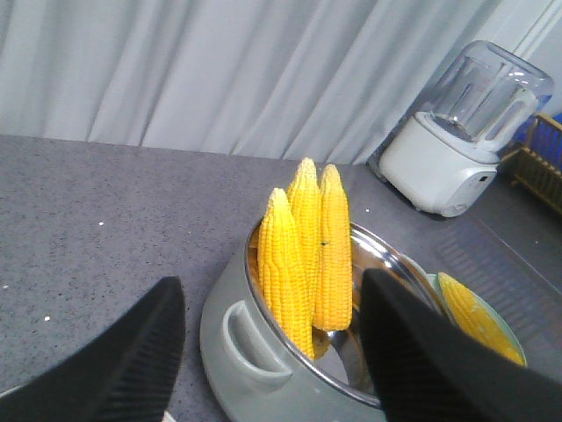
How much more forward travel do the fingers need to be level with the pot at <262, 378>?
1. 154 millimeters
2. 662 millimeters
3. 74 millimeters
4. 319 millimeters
1. 154 millimeters
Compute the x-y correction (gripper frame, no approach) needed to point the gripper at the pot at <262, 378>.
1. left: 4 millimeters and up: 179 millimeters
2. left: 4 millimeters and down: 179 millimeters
2. left: 4 millimeters and down: 179 millimeters
